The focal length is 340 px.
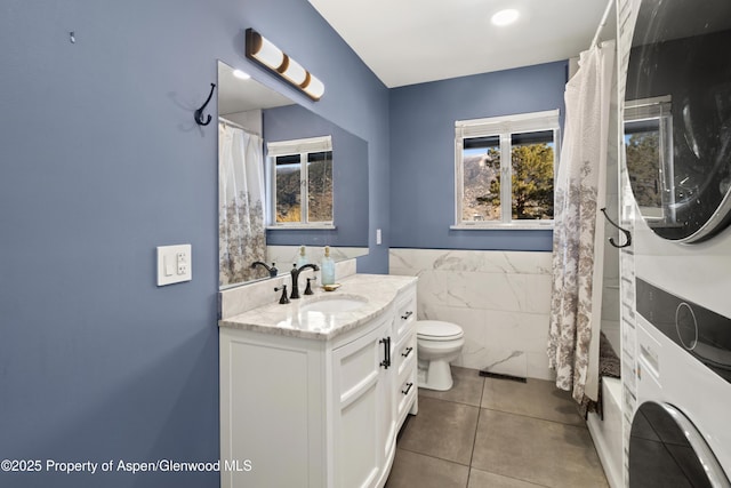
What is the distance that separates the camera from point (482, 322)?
2875 millimetres

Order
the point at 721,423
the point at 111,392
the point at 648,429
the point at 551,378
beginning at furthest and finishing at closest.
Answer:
the point at 551,378, the point at 111,392, the point at 648,429, the point at 721,423

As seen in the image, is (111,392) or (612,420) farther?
(612,420)

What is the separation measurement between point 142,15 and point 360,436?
1638 millimetres

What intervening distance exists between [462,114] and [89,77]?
8.60 feet

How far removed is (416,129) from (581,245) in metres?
1.72

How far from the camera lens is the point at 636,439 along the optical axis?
88cm

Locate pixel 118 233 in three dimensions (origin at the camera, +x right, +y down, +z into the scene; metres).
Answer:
(-0.72, -0.03, 0.99)

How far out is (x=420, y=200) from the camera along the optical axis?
3078 millimetres

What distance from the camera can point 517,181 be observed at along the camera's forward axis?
2826mm

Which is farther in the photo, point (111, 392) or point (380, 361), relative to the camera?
point (380, 361)

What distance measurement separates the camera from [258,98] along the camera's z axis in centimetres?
157

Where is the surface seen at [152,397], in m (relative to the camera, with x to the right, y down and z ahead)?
(-0.68, 0.49, 1.09)

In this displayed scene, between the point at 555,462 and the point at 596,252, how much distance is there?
3.75 feet

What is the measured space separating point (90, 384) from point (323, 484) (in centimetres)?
78

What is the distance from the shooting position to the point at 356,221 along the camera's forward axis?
2.55 m

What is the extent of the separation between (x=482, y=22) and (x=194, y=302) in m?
2.28

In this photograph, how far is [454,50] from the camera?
247cm

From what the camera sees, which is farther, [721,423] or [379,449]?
[379,449]

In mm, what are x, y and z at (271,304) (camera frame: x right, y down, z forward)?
(-439, 282, 1586)

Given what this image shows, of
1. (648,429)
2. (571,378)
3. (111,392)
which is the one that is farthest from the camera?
(571,378)

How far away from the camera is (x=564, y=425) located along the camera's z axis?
6.90 feet

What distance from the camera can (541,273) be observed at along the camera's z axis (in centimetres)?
269
